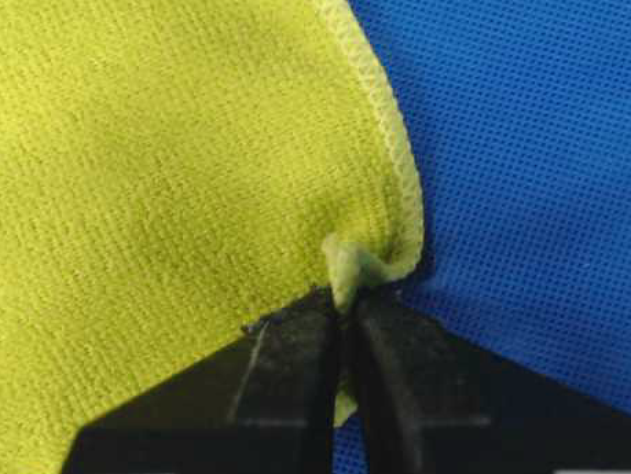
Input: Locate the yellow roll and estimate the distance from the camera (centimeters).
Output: I don't see a yellow roll.
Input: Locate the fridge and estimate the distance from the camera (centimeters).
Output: I don't see a fridge.
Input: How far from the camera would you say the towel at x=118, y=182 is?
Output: about 16.2 cm
